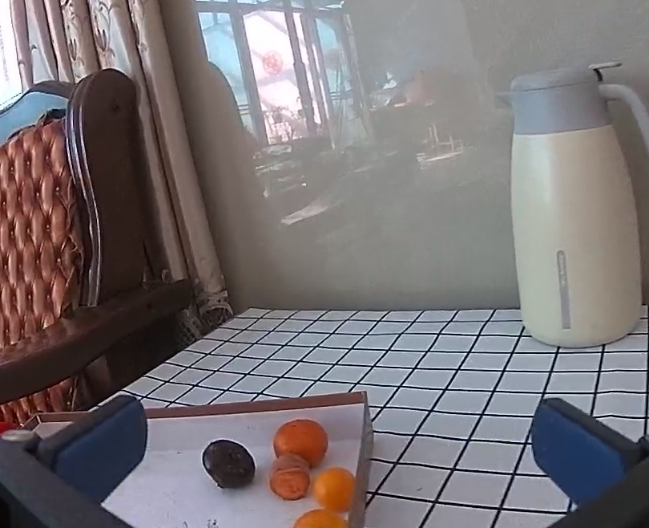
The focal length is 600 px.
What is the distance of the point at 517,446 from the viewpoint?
425 millimetres

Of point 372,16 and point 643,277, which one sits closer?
point 643,277

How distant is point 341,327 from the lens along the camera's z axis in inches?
29.37

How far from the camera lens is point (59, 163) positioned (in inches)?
31.74

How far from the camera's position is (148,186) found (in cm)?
88.1

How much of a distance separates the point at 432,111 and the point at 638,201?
0.27 metres

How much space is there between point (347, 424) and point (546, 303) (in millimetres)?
234

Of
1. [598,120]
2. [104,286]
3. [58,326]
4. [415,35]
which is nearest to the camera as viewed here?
[598,120]

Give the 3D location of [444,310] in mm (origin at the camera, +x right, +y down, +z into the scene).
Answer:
(147, 57, 726)

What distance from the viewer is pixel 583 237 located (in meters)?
0.52

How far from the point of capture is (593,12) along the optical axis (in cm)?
57.0

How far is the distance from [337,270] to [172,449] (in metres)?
0.40

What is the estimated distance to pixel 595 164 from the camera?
507mm

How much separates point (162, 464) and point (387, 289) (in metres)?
0.41

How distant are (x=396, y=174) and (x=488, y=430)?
386 millimetres

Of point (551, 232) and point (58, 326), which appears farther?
point (58, 326)

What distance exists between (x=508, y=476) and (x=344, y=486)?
0.385ft

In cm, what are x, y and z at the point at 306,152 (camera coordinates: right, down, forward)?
(-2.5, -15.1, 80.6)

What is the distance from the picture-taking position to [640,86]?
56.9cm

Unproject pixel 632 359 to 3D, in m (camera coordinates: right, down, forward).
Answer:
(0.289, 0.090, 0.505)

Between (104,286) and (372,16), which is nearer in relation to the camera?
(372,16)

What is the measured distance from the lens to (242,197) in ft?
2.90

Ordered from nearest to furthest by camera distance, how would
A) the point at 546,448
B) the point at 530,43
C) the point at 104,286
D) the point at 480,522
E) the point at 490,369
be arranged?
the point at 546,448 < the point at 480,522 < the point at 490,369 < the point at 530,43 < the point at 104,286
